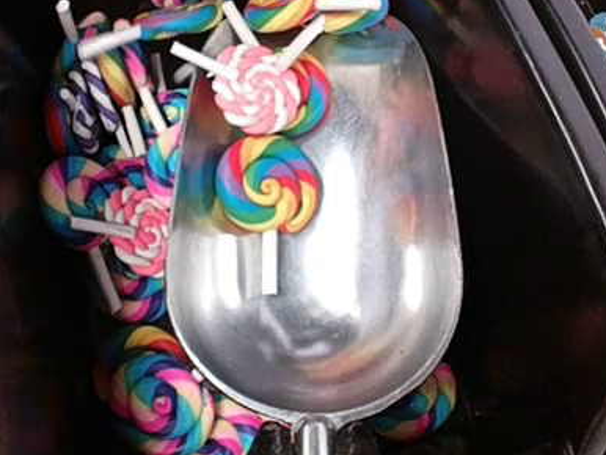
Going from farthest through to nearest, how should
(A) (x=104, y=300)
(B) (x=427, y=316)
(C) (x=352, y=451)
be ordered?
(A) (x=104, y=300), (B) (x=427, y=316), (C) (x=352, y=451)

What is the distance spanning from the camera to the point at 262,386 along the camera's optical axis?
9.7 centimetres

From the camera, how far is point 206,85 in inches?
4.84

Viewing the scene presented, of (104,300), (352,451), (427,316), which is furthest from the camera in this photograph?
(104,300)

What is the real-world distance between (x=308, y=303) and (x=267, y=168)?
3.2cm

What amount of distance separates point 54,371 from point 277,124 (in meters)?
0.075

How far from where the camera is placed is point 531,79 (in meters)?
0.092

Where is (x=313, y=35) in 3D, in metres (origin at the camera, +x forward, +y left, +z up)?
(0.128, -0.003, 0.048)

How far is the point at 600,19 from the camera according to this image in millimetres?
179

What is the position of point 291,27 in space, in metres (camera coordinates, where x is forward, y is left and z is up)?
(0.131, 0.003, 0.051)

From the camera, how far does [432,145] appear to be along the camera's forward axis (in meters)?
0.117

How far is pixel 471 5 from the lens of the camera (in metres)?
0.103

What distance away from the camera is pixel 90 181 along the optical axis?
0.128 meters

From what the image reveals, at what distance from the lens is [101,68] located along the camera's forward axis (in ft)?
0.440

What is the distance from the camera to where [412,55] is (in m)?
0.129

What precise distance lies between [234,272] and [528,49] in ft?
0.246

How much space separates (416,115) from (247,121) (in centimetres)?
4.0

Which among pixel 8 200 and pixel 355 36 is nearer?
pixel 8 200

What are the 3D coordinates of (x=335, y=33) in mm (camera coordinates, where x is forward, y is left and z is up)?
(133, -8, 50)

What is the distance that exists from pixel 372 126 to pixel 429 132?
0.050ft

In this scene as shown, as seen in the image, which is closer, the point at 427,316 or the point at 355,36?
the point at 427,316

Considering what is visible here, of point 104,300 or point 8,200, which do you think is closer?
point 8,200

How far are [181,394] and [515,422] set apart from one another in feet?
0.263
